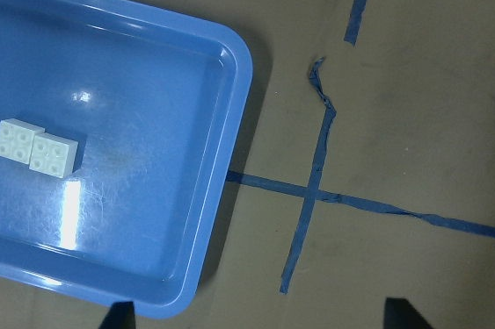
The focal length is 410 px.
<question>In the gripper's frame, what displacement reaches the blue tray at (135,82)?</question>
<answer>Left 9.3cm; up 11.0cm; forward 21.1cm.</answer>
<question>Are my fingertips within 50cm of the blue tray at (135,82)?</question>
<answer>Yes.</answer>
